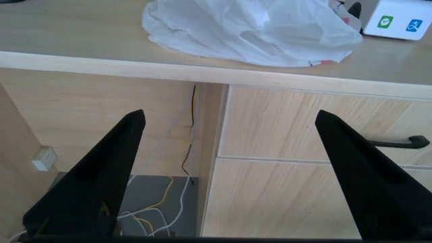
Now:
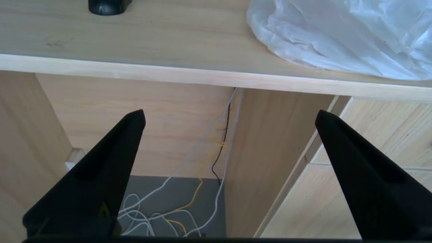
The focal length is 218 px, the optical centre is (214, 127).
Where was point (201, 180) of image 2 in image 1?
[171, 178]
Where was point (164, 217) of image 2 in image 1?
[134, 215]
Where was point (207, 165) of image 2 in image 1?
[176, 162]
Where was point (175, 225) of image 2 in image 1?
[144, 224]
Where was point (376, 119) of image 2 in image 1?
[270, 109]
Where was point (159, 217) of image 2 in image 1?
[129, 216]
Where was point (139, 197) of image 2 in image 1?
hidden
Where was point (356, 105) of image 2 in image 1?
[239, 94]
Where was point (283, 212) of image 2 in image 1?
[212, 208]
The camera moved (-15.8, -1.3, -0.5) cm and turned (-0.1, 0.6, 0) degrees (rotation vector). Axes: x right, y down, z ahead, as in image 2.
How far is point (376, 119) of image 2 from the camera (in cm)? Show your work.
Match in image 1: (270, 109)
Lens distortion: too large to triangulate
Estimated depth ≈ 30.4 cm
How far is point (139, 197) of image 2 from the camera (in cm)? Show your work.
Match in image 1: hidden, so can't triangulate
Estimated depth ≈ 108.5 cm
